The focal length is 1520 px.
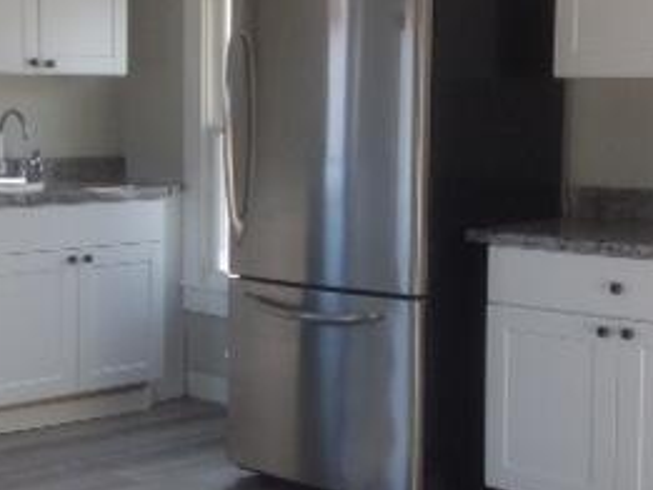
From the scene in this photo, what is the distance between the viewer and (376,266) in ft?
14.6

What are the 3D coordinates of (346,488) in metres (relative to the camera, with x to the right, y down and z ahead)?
(0.06, 0.73, 4.55)

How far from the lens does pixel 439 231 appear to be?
439 cm

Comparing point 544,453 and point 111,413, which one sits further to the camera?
point 111,413

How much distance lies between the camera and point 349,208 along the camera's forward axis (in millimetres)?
4473

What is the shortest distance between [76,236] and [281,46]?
1.34 metres

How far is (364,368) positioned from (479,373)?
355 millimetres

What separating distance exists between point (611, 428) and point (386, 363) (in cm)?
69

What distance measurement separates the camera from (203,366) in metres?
6.13

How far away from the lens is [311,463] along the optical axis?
463 cm

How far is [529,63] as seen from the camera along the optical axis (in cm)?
465

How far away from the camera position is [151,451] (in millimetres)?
5220

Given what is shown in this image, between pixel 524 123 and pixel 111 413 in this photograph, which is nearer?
pixel 524 123

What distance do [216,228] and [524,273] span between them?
204 centimetres

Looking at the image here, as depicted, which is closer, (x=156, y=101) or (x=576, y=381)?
(x=576, y=381)

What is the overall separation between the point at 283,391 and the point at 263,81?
37.6 inches

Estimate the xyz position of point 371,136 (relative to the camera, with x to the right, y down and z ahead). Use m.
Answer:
(0.13, -0.31, 4.40)

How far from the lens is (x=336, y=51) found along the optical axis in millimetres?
4450

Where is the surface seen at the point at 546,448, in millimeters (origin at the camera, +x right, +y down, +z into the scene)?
(611, 568, 4280)

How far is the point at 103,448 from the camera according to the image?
17.2ft

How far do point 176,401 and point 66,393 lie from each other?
1.99 feet
